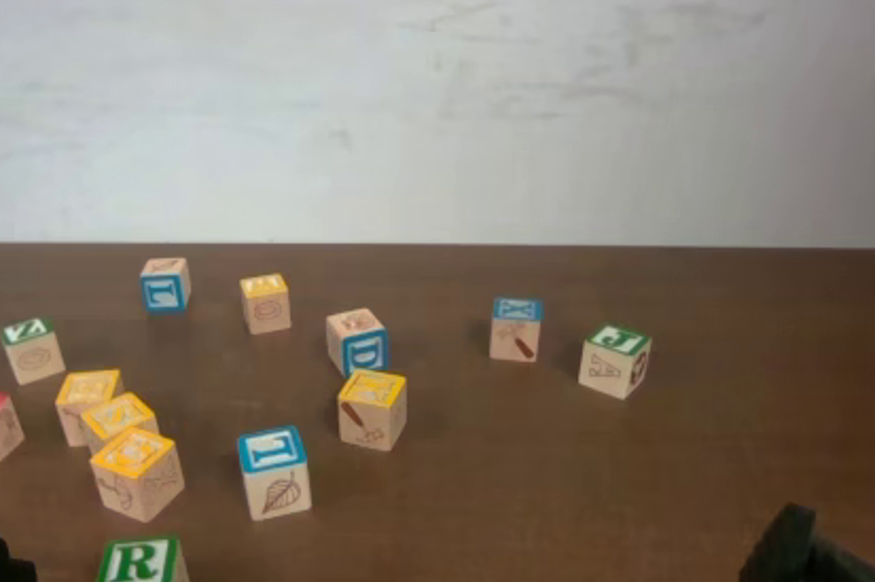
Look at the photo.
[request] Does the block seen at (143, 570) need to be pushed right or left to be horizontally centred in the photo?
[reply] Right
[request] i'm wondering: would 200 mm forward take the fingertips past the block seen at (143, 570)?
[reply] Yep
